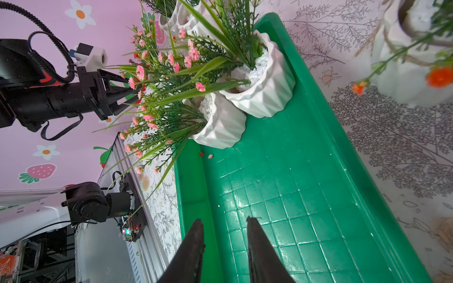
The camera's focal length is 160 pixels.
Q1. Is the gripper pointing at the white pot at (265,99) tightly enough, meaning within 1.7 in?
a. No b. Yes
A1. a

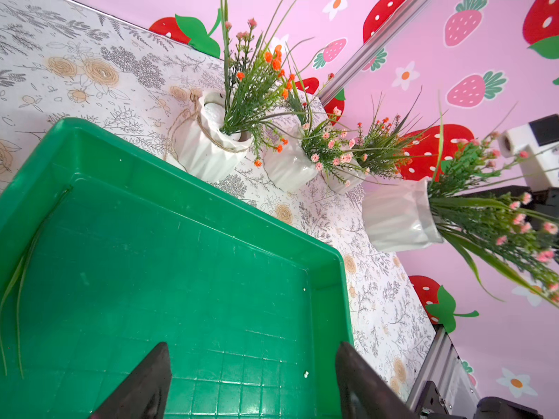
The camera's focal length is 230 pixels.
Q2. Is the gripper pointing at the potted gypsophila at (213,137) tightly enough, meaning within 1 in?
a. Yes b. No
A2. b

